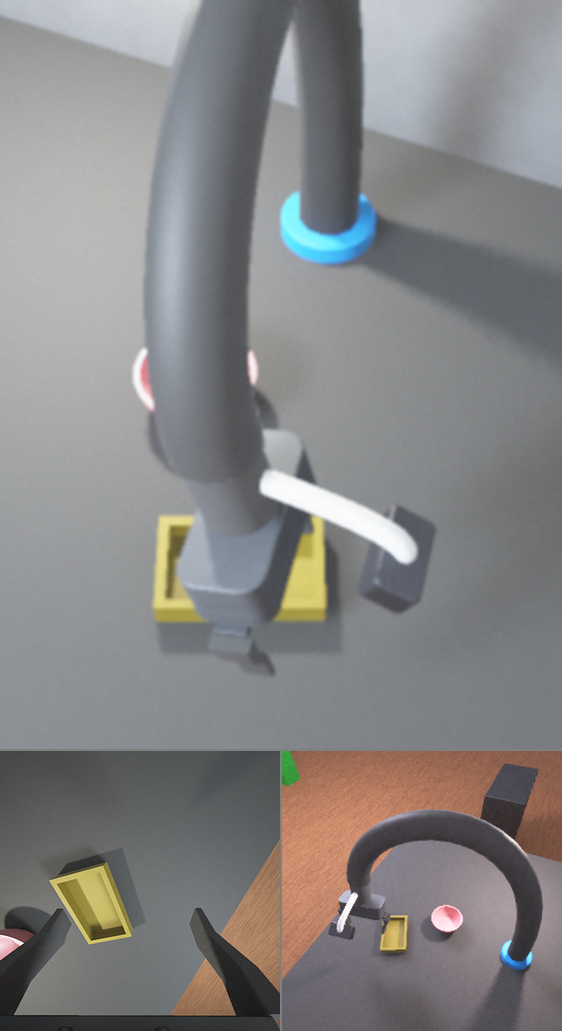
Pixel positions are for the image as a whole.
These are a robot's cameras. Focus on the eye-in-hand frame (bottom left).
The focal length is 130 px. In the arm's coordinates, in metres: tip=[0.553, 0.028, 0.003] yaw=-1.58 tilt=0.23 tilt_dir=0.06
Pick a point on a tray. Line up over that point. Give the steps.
Tray: at (94, 903)
Where the gripper would land: (135, 877)
Offset right in the picture ≈ -0.070 m
Offset up in the picture ≈ -0.045 m
Picture right, in the arm's axes = (cos(yaw), sin(yaw)) = (cos(-1.58), sin(-1.58)) = (-0.009, -1.000)
Picture up, in the arm's axes = (-sin(yaw), cos(yaw)) = (1.000, -0.009)
Move = offset right × picture right + offset up × picture up = -0.070 × (-0.009, -1.000) + (-0.045) × (1.000, -0.009) = (-0.044, 0.070) m
Target = tip + move = (0.553, 0.028) + (-0.044, 0.070) = (0.509, 0.098) m
Length of the move = √((-0.044)² + 0.070²) = 0.083 m
Lined up to begin with (within 0.02 m)? 0.083 ≥ 0.02, so no
